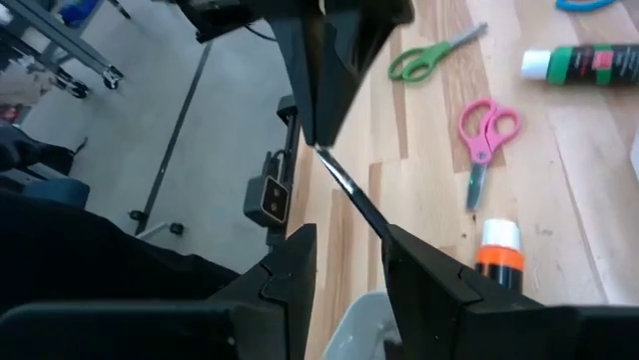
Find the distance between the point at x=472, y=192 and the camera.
300 mm
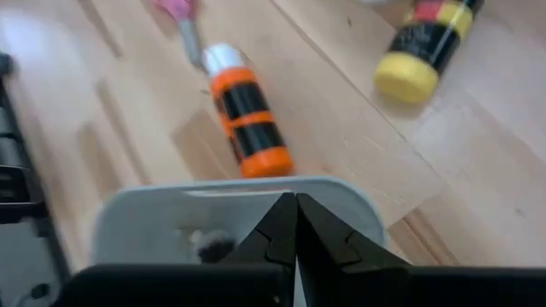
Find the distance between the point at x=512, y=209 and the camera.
158 mm
